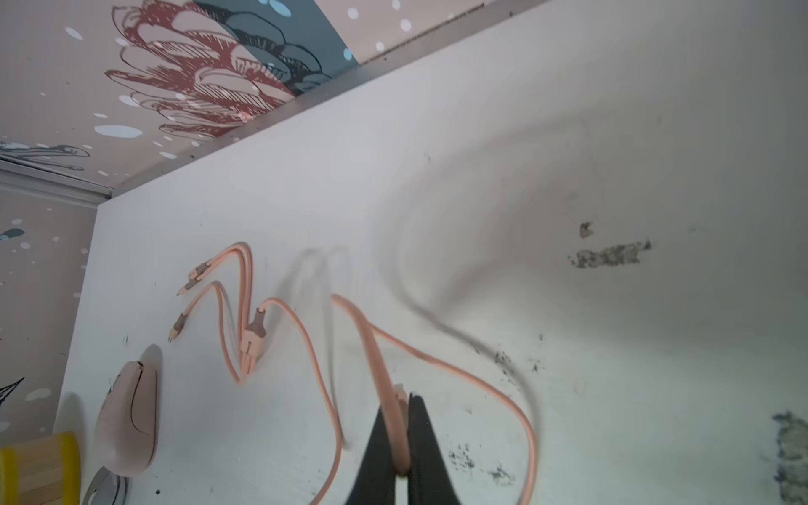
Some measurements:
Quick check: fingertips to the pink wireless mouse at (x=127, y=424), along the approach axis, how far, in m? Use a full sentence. Depth-wise, along the approach, the pink wireless mouse at (x=127, y=424) lies in front of the fingers by 0.123 meters.
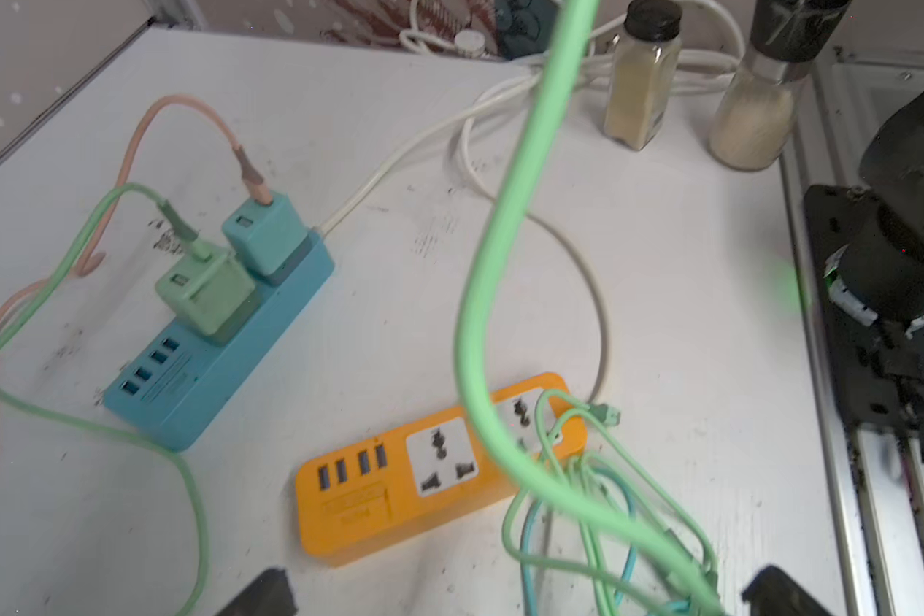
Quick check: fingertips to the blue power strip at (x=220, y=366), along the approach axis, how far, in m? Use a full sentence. Depth-wise, along the approach, the blue power strip at (x=220, y=366) lies in front of the fingers by 0.197 meters.
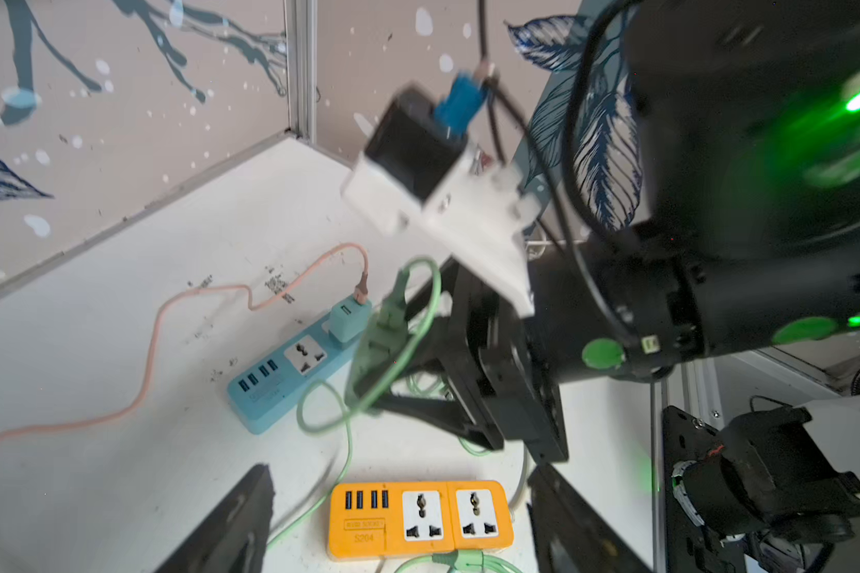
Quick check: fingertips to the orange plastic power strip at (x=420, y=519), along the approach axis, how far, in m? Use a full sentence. Depth-wise, along the approach, the orange plastic power strip at (x=420, y=519) lies in front of the fingers by 0.117 meters.
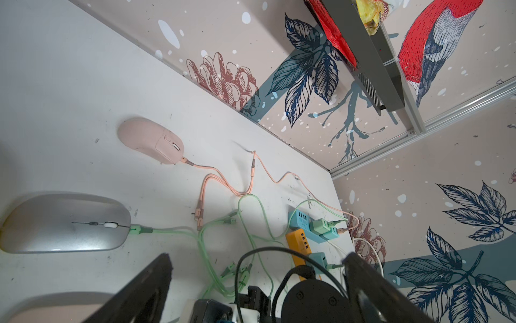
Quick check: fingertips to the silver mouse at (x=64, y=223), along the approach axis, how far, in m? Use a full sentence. Depth-wise, along the approach, the silver mouse at (x=64, y=223) lies in front of the fingers by 0.095 meters.
